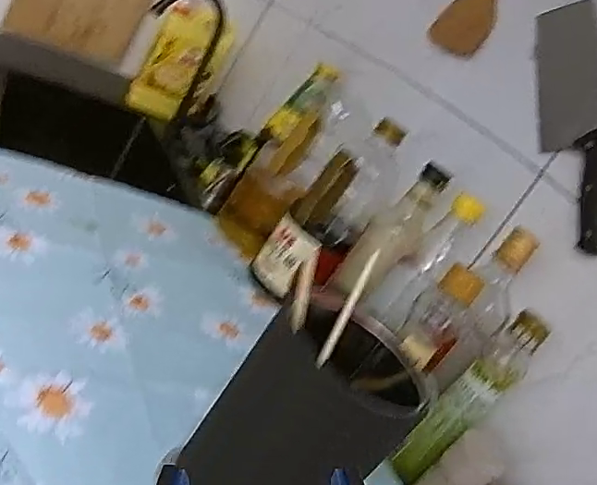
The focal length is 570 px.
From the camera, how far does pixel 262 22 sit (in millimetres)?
1158

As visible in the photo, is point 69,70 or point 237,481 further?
point 69,70

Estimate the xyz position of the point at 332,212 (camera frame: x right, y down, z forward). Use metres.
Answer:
(0.040, -0.035, 0.676)

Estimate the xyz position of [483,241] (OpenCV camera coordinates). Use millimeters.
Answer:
(200, -6, 598)

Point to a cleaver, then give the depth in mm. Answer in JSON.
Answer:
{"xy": [570, 92], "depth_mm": 542}

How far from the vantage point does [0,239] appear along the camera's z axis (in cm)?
49.6

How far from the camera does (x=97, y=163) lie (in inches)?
43.40

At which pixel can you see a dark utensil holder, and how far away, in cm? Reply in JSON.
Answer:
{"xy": [303, 440], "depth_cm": 29.5}

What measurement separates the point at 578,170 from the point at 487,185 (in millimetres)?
112

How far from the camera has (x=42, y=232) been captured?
54.4cm

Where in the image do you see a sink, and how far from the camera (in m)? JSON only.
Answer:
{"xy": [67, 120], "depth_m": 1.028}

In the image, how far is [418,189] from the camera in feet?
2.02

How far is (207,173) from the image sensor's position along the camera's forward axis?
93.4 centimetres

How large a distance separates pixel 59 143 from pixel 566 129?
896 mm

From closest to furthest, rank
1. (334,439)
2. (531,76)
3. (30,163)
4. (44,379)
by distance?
(334,439) → (44,379) → (531,76) → (30,163)

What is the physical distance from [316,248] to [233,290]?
108 millimetres

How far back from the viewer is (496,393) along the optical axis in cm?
48.8

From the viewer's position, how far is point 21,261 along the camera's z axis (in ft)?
1.59

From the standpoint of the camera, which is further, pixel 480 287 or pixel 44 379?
pixel 480 287

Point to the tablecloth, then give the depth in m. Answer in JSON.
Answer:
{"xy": [3, 315], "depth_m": 0.413}

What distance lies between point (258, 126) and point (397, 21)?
34.0 cm
